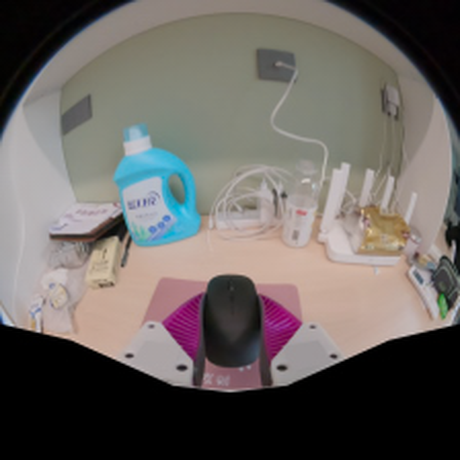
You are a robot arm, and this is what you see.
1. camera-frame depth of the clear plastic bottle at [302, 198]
~316 mm
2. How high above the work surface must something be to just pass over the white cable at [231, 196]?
~153 mm
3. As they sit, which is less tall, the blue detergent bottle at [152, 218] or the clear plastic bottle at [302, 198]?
The clear plastic bottle
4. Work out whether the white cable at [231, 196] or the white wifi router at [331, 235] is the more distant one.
The white cable
